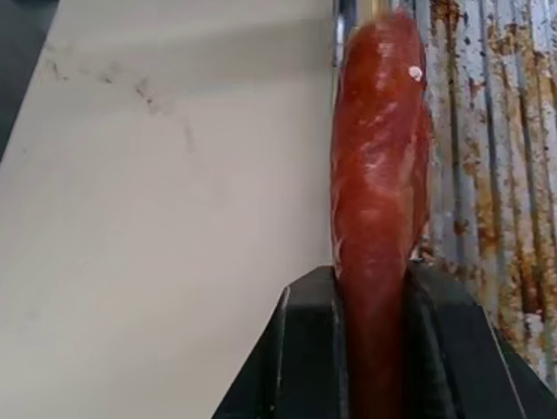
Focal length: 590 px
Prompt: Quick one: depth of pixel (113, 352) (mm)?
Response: roughly 160 millimeters

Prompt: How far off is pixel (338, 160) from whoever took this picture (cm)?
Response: roughly 9.3 centimeters

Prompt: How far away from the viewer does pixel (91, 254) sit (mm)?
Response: roughly 169 millimeters

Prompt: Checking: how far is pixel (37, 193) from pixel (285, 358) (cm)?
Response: roughly 12.5 centimeters

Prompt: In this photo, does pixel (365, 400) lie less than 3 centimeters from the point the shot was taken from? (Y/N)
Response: N

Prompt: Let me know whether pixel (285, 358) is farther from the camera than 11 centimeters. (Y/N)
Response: N

